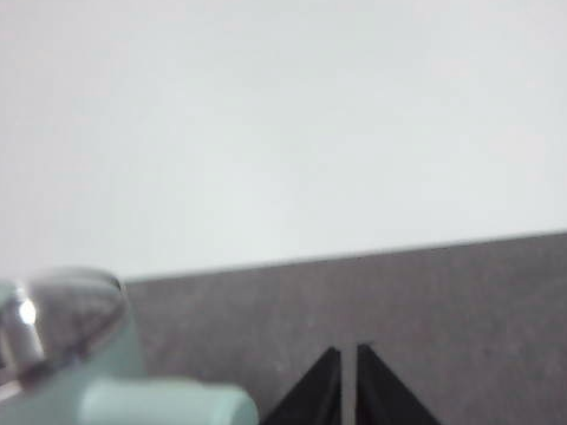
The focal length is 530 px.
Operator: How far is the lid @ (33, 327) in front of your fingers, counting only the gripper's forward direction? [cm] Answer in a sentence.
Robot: For the fingertips to be even with the lid @ (33, 327), the arm must advance 18.1 cm.
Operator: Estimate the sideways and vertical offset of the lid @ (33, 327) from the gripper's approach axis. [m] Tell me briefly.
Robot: Shift 0.191 m to the left and 0.098 m down.
